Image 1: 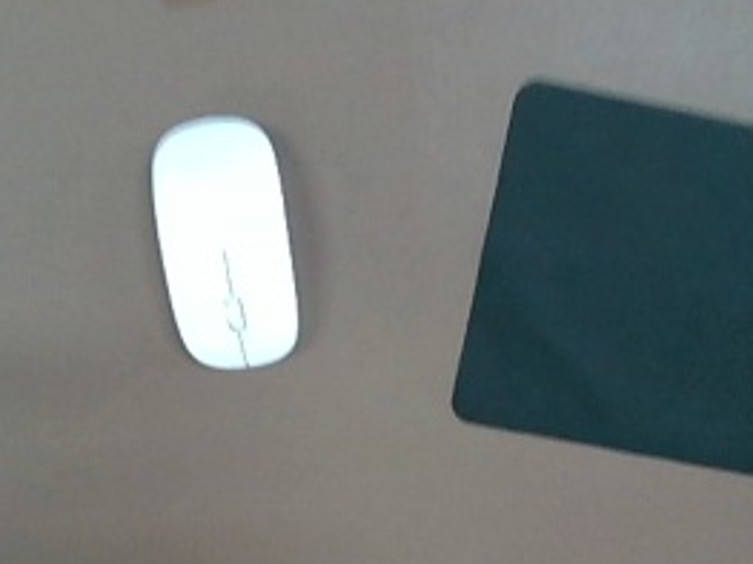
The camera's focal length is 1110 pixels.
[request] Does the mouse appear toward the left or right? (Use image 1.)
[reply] left
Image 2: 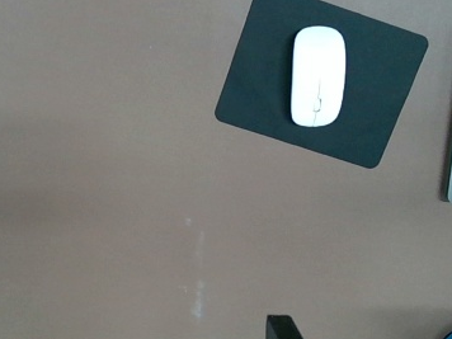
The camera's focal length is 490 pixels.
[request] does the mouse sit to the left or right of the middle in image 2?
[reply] right
